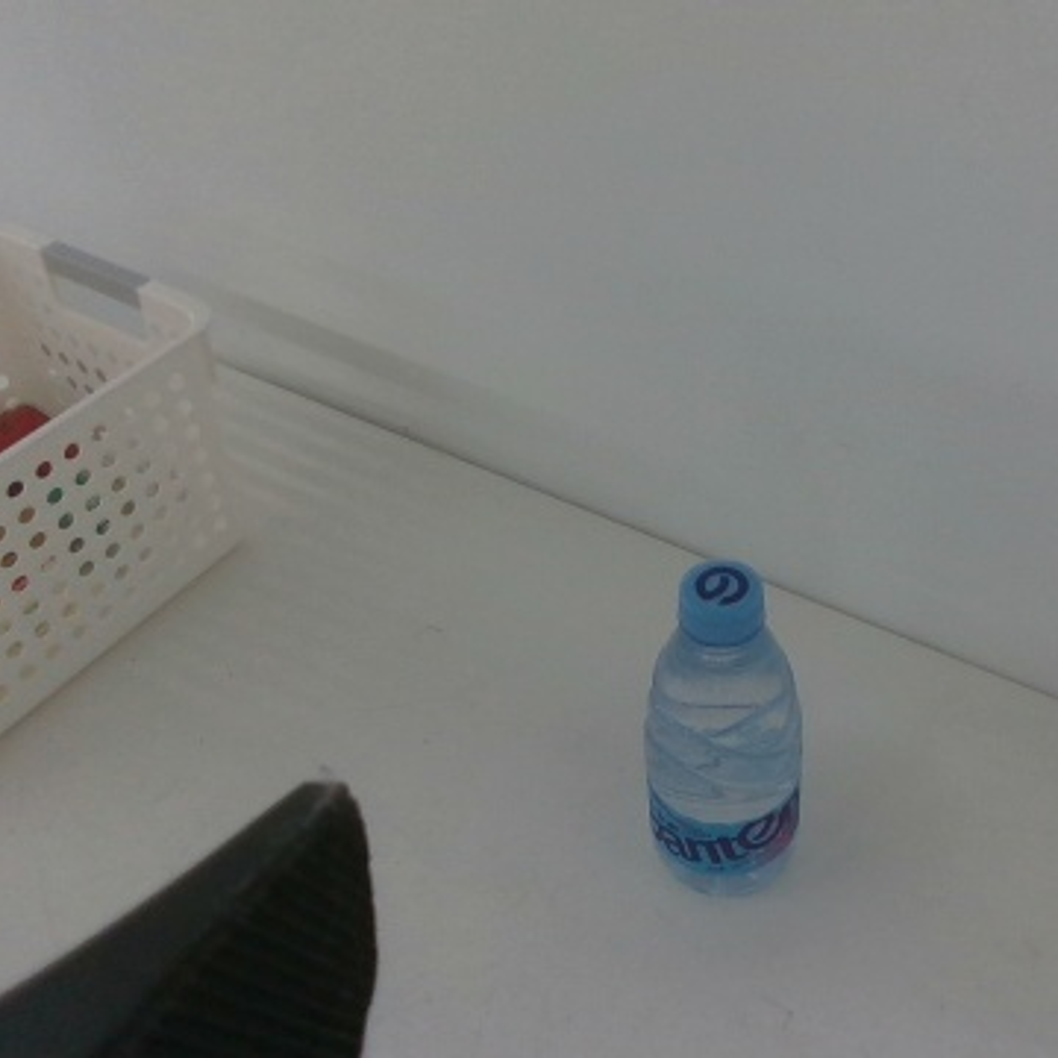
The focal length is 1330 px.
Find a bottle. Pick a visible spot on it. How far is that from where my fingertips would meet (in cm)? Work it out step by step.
Where the fingertips would meet: at (779, 880), depth ≈ 11.9 cm
Bottle: at (721, 700), depth ≈ 49.8 cm
Forward = object depth − fingertip depth = 49.8 − 11.9 = 37.9 cm
Right of the fingertips ≈ -0.1 cm
Down from the fingertips ≈ 3.4 cm
Straight-line distance = √(forward² + right² + down²) = √(37.9² + (-0.1)² + 3.4²) = 38.1 cm
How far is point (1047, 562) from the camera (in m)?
0.608
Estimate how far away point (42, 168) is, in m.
0.820
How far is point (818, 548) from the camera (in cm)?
68.4
